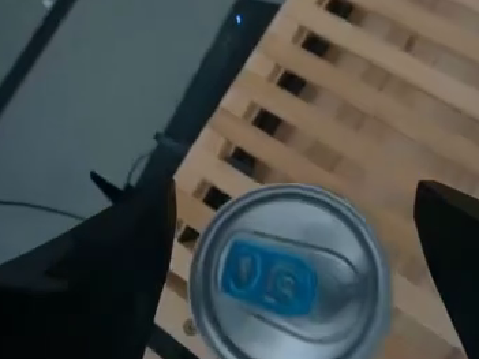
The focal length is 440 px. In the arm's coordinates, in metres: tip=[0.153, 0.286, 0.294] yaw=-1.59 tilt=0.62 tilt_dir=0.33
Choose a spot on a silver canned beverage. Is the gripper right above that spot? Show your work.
Silver canned beverage: pixel (289, 288)
Going straight down, the gripper lands at: (311, 205)
Gap right in the picture ≈ -0.006 m
Gap up in the picture ≈ -0.021 m
Picture right, in the arm's axes = (cos(yaw), sin(yaw)) = (cos(-1.59), sin(-1.59)) = (-0.019, -1.000)
Picture up, in the arm's axes = (-sin(yaw), cos(yaw)) = (1.000, -0.019)
Move = gap right × picture right + gap up × picture up = -0.006 × (-0.019, -1.000) + (-0.021) × (1.000, -0.019) = (-0.021, 0.006) m
New position = tip + move = (0.153, 0.286) + (-0.021, 0.006) = (0.132, 0.292) m
Distance to move = √((-0.021)² + 0.006²) = 0.022 m
Lined up (within 0.02 m)? 0.022 ≥ 0.02, so no
